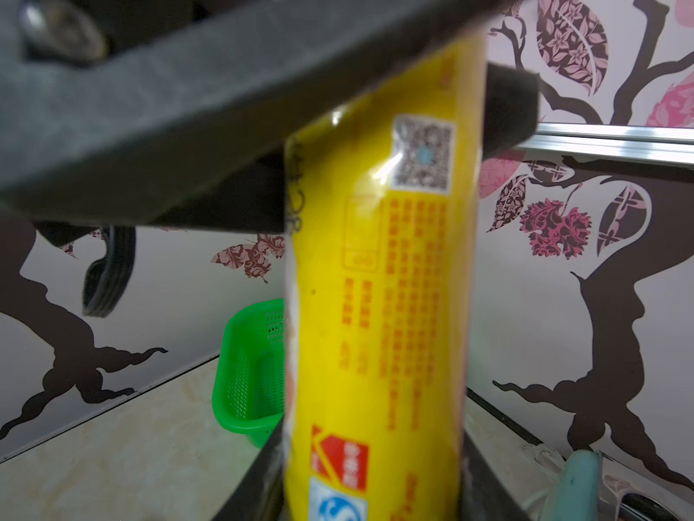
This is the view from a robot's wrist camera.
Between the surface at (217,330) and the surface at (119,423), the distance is 0.216 metres.
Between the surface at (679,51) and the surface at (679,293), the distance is 0.232 metres.
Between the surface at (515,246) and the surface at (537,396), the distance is 0.231 metres.
